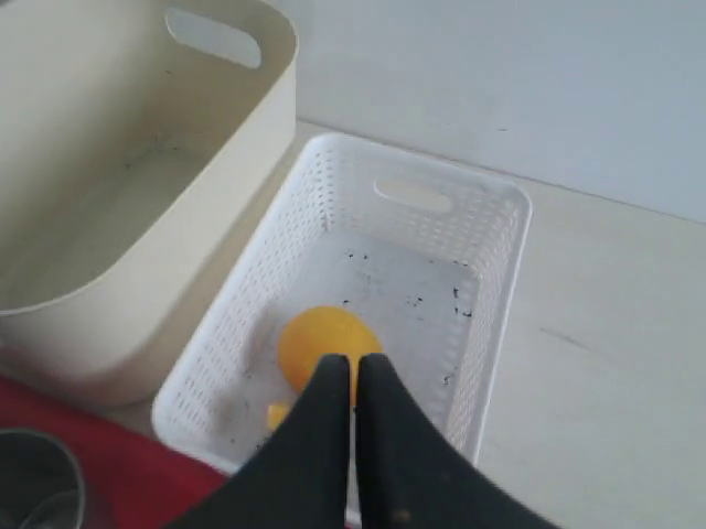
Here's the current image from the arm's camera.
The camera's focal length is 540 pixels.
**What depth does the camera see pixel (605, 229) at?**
43.1cm.

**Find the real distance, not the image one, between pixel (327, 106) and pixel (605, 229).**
roughly 24.9cm

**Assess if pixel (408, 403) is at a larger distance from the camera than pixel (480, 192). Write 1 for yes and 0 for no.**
0

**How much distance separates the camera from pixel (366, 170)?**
Close to 36.7cm.

